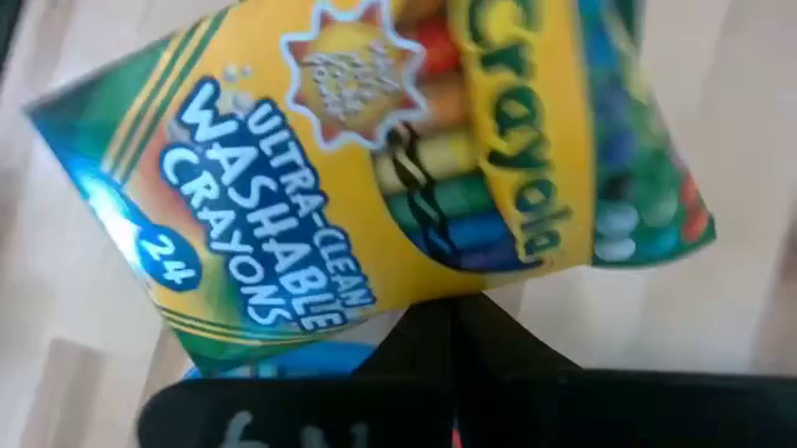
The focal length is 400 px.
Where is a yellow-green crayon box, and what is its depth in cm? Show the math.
Pixel: (344, 159)
Endpoints: (99, 218), (643, 84)
Apparent span = √((643 - 99)² + (218 - 84)²) = 560 px
Real span ≈ 10.2 cm
Depth = focal length · real span / apparent span = 400 · 10.2 / 560 = 7.3 cm
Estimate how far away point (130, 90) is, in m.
0.068
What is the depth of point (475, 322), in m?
0.076
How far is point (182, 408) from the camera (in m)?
0.033
